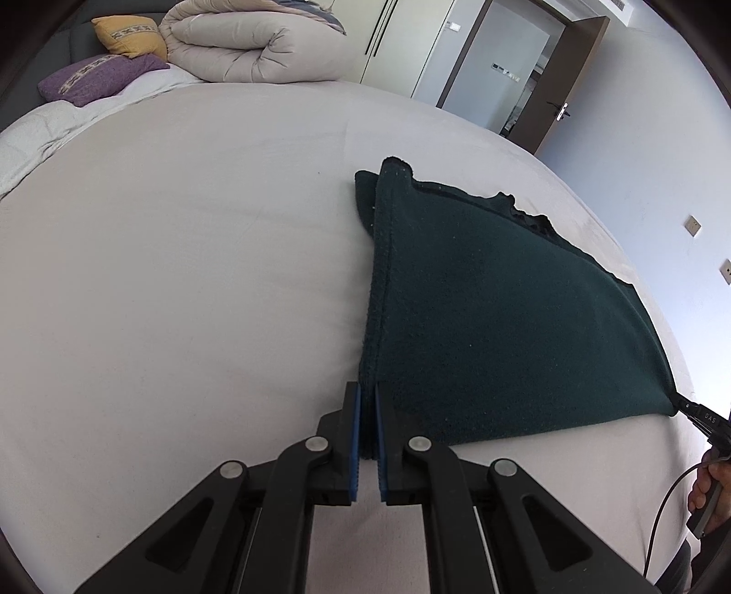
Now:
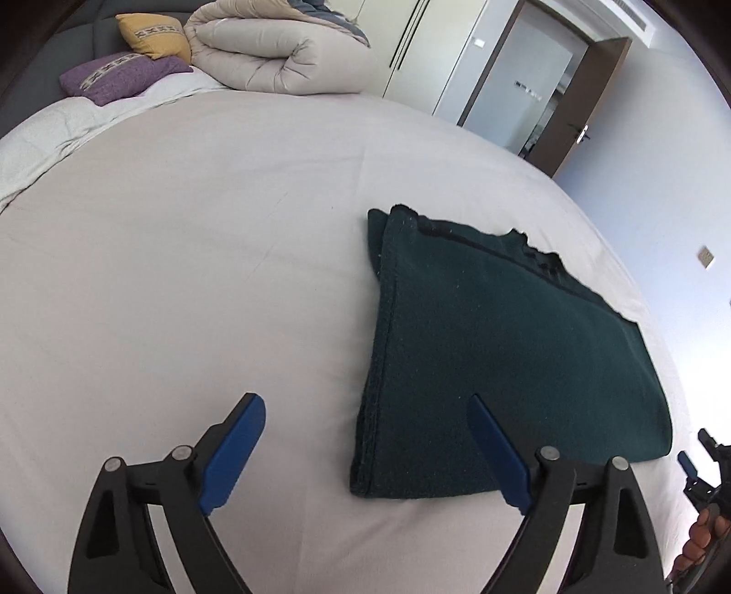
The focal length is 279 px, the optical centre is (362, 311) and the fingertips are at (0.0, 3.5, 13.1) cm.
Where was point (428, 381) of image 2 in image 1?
[431, 328]
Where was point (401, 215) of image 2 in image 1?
[394, 167]
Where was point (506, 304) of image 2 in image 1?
[501, 254]
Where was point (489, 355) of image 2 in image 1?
[490, 302]
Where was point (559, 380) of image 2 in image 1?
[562, 329]
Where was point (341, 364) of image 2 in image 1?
[341, 314]
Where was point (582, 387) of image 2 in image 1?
[586, 337]
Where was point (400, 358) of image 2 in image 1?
[399, 310]
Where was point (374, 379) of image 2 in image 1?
[373, 331]
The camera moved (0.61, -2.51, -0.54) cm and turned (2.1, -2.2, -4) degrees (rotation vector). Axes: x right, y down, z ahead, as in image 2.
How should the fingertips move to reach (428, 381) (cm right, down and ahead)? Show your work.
In image 1: (431, 328)
Lens distortion: too large to triangulate
Depth ≈ 15.8 cm
Right of the camera ≈ 3.9 cm
Down from the camera ≈ 4.2 cm
From the fingertips = (right, down, depth) - fingertips = (3.9, 4.2, 15.8) - (0.0, 3.5, 13.1) = (3.9, 0.7, 2.7) cm
Would the fingertips close on that exact spot? no
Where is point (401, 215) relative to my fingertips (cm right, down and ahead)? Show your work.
In image 1: (394, 167)
Lens distortion: too large to triangulate
Depth ≈ 25.7 cm
Right of the camera ≈ 3.8 cm
Down from the camera ≈ -9.3 cm
From the fingertips = (right, down, depth) - fingertips = (3.8, -9.3, 25.7) - (0.0, 3.5, 13.1) = (3.8, -12.8, 12.6) cm
Would the fingertips close on that exact spot? no
